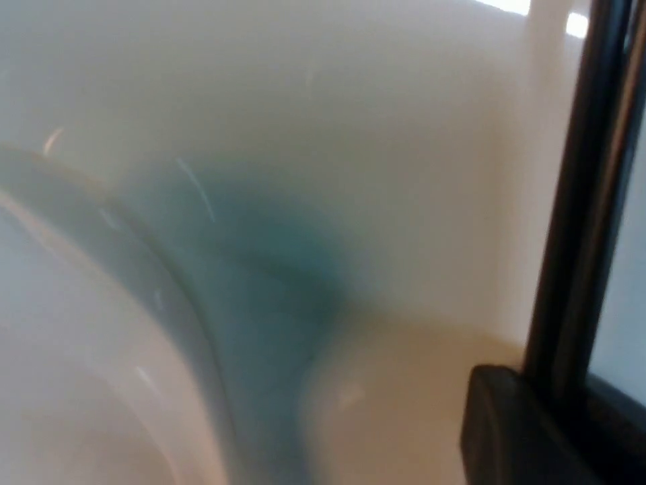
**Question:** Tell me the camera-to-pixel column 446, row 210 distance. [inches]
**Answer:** 5 in

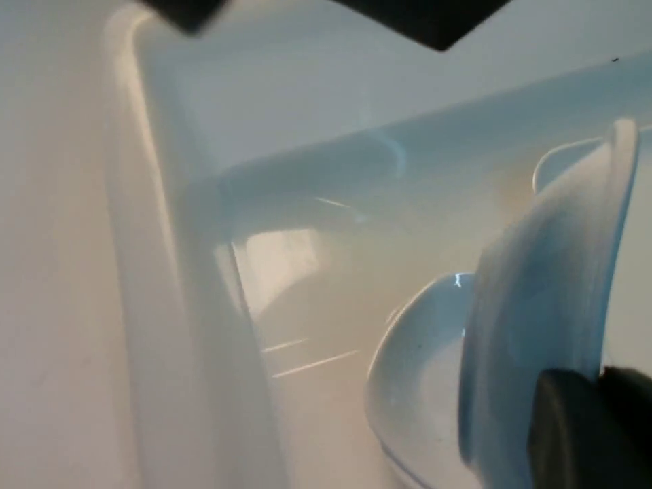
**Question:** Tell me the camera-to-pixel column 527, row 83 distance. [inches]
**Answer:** 20 in

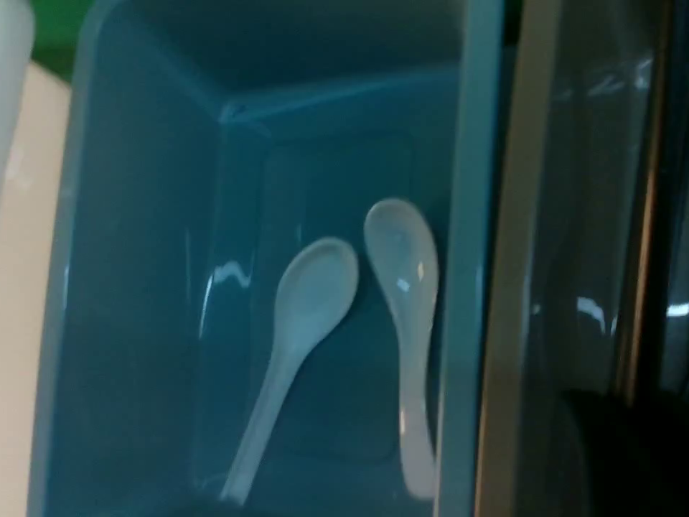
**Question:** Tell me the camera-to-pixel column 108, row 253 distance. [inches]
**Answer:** 14 in

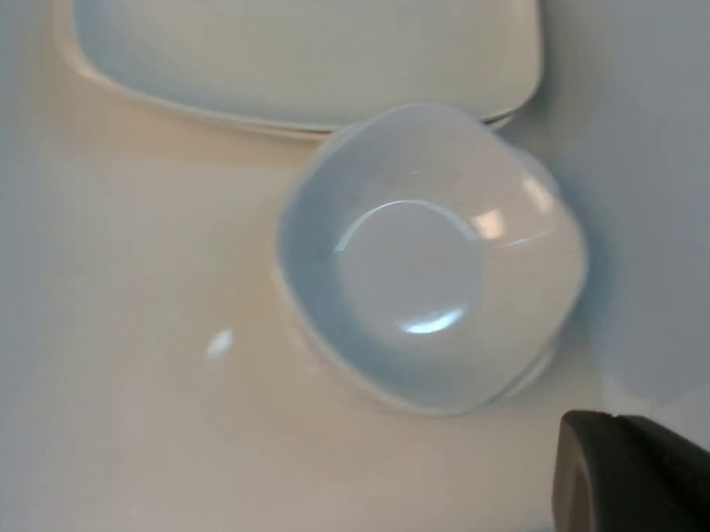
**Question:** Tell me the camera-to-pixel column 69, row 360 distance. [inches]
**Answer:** 12 in

